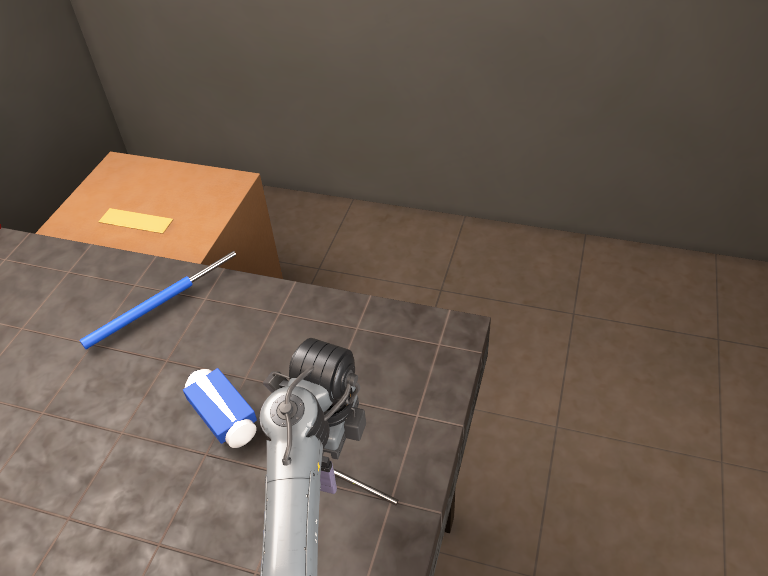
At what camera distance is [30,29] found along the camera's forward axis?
2.380 metres

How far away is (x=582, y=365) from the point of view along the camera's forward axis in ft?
7.264

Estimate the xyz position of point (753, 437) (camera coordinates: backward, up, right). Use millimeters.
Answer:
(-2013, -422, 1044)

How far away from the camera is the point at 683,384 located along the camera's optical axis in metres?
2.147

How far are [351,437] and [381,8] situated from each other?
1.636 meters

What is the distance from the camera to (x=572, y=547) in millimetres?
1823

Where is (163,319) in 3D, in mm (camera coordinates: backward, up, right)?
(-1395, -62, -432)

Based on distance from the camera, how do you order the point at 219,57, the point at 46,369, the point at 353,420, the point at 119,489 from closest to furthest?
the point at 353,420, the point at 119,489, the point at 46,369, the point at 219,57

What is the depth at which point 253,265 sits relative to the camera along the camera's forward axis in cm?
213.4

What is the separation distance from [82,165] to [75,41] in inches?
17.86

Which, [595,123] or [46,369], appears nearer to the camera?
[46,369]

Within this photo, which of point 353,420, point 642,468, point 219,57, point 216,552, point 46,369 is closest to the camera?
point 353,420

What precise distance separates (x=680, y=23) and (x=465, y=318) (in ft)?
4.008

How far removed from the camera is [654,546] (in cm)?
181.4

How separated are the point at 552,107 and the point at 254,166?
3.952ft

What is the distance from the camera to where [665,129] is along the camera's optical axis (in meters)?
2.233

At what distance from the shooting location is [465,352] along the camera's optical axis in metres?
1.301

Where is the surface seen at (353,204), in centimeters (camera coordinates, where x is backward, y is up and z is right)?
(-280.5, 32.9, -12.0)

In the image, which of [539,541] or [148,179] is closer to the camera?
[539,541]

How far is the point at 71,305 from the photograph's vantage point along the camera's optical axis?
1433mm

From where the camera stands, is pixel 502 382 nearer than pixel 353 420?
No

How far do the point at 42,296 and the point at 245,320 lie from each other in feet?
1.435

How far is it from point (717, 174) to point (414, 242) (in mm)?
1039
